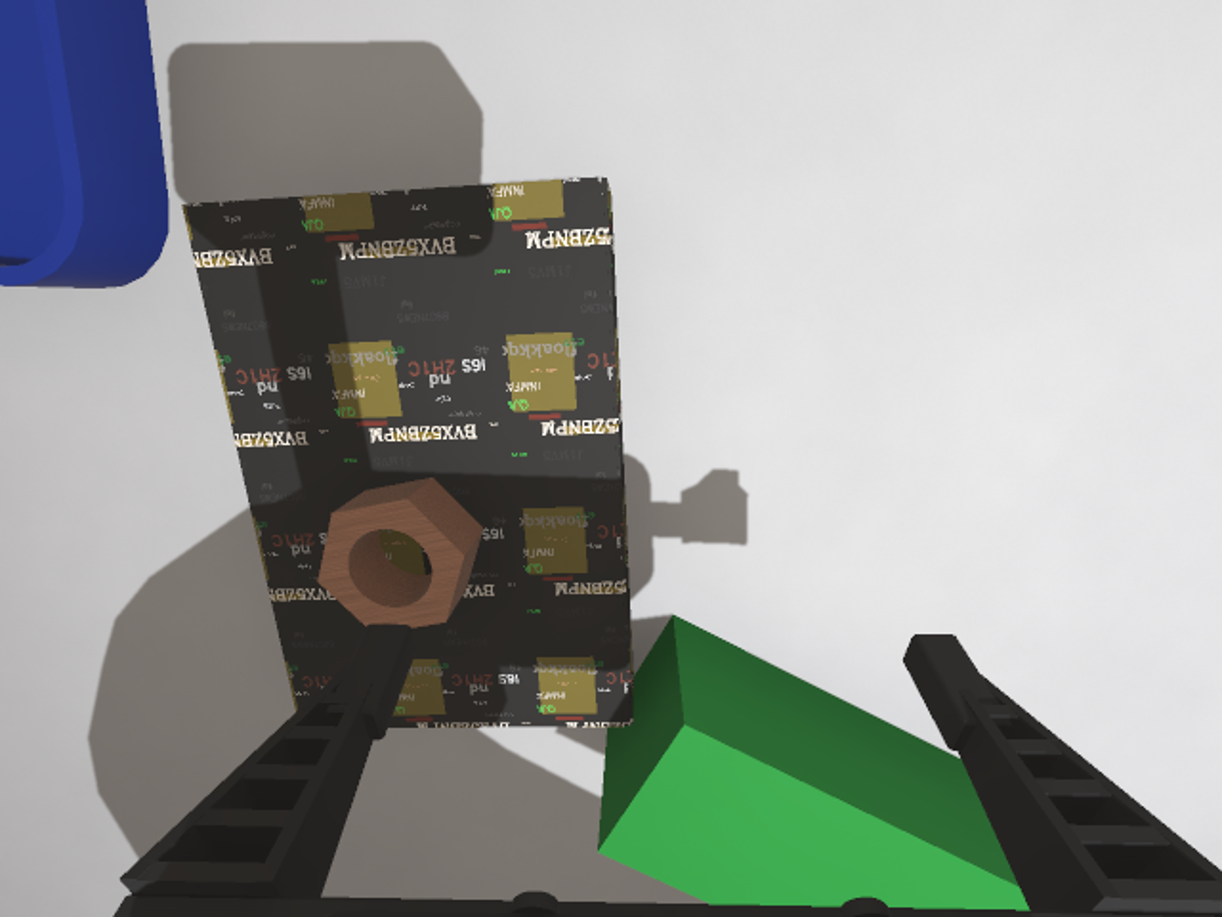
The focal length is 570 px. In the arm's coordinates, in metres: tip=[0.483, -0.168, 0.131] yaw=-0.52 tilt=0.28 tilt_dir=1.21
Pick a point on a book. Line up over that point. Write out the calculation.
Book: at (453, 396)
Going straight down, the gripper lands at: (651, 486)
Gap right in the image ≈ -0.060 m
Gap up in the image ≈ 0.035 m
Image right, in the arm's axes = (cos(yaw), sin(yaw)) = (cos(-0.52), sin(-0.52)) = (0.868, -0.497)
Image up, in the arm's axes = (-sin(yaw), cos(yaw)) = (0.497, 0.868)
Move = gap right · image right + gap up · image up = -0.060 · (0.868, -0.497) + 0.035 · (0.497, 0.868) = (-0.035, 0.060) m
Goal = tip + move = (0.483, -0.168) + (-0.035, 0.060) = (0.448, -0.108) m
Distance to move = √((-0.035)² + 0.060²) = 0.069 m
Lined up already (within 0.02 m)? 0.069 ≥ 0.02, so no
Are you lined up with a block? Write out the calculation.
Block: at (787, 791)
Going straight down, the gripper lands at: (651, 486)
Gap right in the image ≈ 0.040 m
Gap up in the image ≈ -0.070 m
Image right, in the arm's axes = (cos(yaw), sin(yaw)) = (cos(-0.52), sin(-0.52)) = (0.868, -0.497)
Image up, in the arm's axes = (-sin(yaw), cos(yaw)) = (0.497, 0.868)
Move = gap right · image right + gap up · image up = 0.040 · (0.868, -0.497) + (-0.070) · (0.497, 0.868) = (0.000, -0.081) m
Goal = tip + move = (0.483, -0.168) + (0.000, -0.081) = (0.483, -0.249) m
Distance to move = √(0.000² + (-0.081)²) = 0.081 m
Lined up (within 0.02 m)? 0.081 ≥ 0.02, so no
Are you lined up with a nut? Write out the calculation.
Nut: at (384, 581)
Going straight down, the gripper lands at: (651, 486)
Gap right in the image ≈ -0.082 m
Gap up in the image ≈ -0.022 m
Image right, in the arm's axes = (cos(yaw), sin(yaw)) = (cos(-0.52), sin(-0.52)) = (0.868, -0.497)
Image up, in the arm's axes = (-sin(yaw), cos(yaw)) = (0.497, 0.868)
Move = gap right · image right + gap up · image up = -0.082 · (0.868, -0.497) + (-0.022) · (0.497, 0.868) = (-0.082, 0.022) m
Goal = tip + move = (0.483, -0.168) + (-0.082, 0.022) = (0.401, -0.146) m
Distance to move = √((-0.082)² + 0.022²) = 0.085 m
Lined up (within 0.02 m)? 0.085 ≥ 0.02, so no
